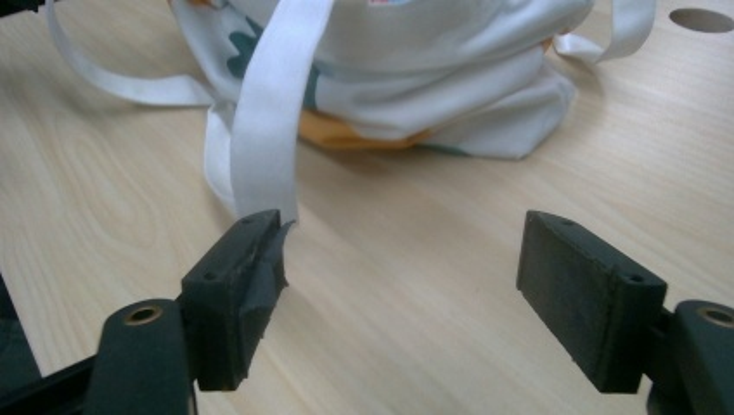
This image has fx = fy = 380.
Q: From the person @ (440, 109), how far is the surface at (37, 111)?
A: Can't see any person
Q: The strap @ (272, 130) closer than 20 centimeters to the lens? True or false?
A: True
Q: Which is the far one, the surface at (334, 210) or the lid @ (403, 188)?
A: Can't see any lid
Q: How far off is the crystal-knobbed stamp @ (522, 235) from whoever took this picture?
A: Not visible
